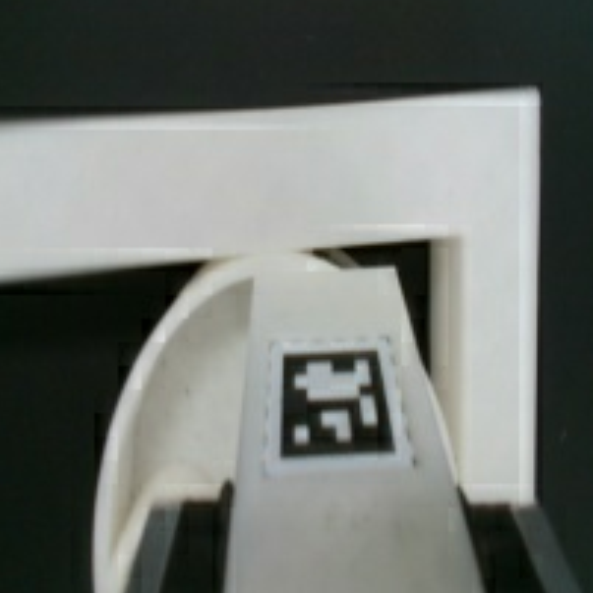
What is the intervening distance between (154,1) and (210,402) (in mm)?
71

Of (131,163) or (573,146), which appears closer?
(131,163)

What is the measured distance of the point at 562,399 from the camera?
0.157 m

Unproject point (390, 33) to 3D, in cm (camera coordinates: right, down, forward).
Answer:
(2.9, -4.6, 14.4)

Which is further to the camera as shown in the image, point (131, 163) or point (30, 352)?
point (30, 352)

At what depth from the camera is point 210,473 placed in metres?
0.150

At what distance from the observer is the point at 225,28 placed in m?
0.143

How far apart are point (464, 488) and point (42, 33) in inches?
5.70

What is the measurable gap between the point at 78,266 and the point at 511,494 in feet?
0.402

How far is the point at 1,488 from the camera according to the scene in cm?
15.8

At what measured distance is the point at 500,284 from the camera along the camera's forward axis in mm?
124

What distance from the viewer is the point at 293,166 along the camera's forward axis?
0.390 ft

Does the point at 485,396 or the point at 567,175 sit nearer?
the point at 485,396

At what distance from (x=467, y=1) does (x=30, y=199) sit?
127mm

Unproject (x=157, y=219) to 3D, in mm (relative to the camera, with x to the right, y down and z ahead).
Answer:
(-35, -11, 120)

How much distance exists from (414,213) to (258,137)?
1.66 inches

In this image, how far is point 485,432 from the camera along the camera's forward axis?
0.129 meters

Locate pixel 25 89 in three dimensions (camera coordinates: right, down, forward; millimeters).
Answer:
(-82, -35, 144)

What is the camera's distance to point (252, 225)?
12.1cm

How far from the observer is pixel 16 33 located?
14.2 cm

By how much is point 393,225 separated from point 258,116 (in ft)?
0.126
